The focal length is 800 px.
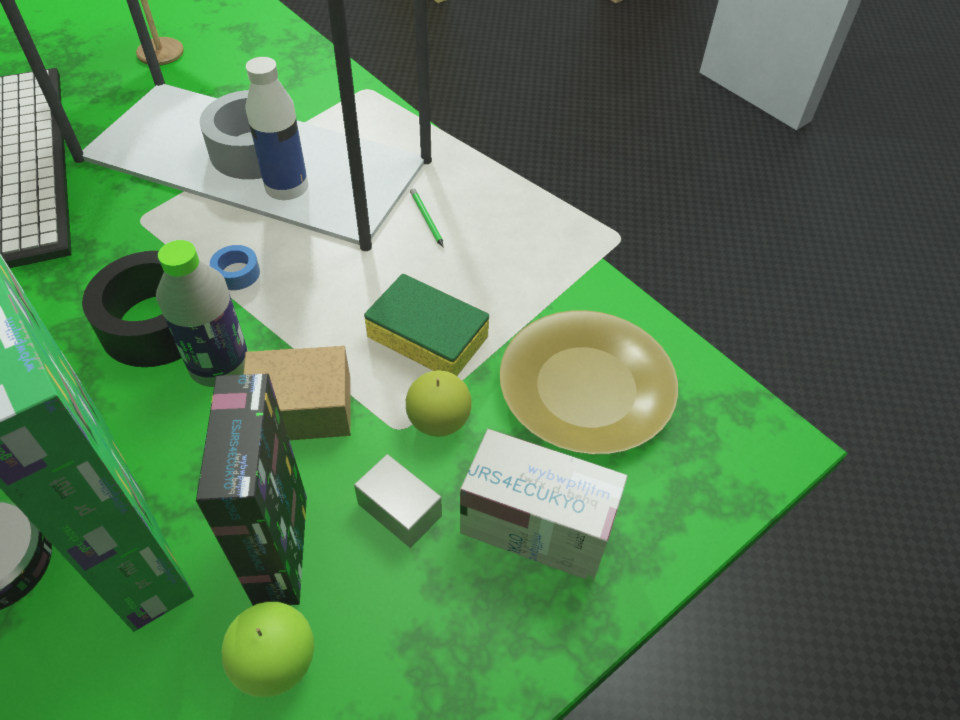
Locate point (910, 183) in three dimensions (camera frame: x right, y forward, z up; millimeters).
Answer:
(1043, 1933, 428)

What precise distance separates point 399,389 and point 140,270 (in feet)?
0.949

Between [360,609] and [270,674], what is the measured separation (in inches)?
3.81

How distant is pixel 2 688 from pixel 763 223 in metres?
1.692

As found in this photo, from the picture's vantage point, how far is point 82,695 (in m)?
0.587

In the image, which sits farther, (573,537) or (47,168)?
(47,168)

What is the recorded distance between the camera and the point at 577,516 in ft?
1.970

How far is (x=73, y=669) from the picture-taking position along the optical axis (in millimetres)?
598

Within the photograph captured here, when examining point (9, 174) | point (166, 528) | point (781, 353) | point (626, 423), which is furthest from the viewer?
point (781, 353)

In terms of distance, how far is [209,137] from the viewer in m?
0.905

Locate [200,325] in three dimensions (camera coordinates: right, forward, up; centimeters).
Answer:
(-24.2, 69.2, 3.0)

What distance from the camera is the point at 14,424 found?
1.352 ft

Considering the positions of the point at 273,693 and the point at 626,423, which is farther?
the point at 626,423

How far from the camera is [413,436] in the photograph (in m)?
0.732

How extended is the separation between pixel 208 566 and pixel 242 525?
0.159m

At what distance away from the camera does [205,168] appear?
945 mm

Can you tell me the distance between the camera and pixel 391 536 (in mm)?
671
